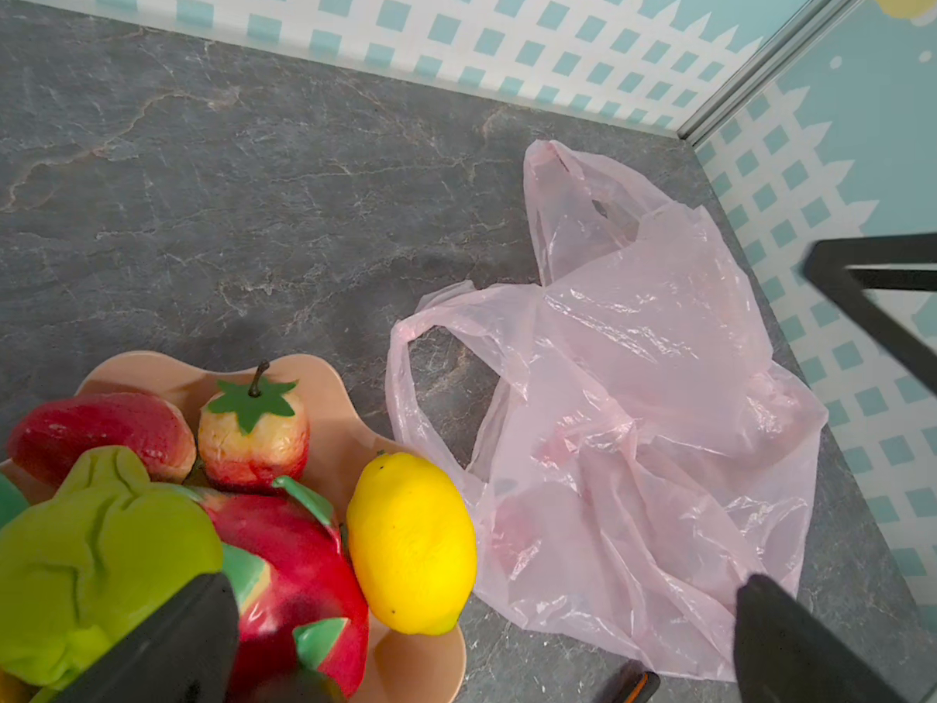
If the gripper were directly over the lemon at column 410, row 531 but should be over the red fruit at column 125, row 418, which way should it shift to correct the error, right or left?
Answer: left
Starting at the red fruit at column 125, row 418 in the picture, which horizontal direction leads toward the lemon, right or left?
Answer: right
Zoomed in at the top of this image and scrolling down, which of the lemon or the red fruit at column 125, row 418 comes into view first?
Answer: the red fruit
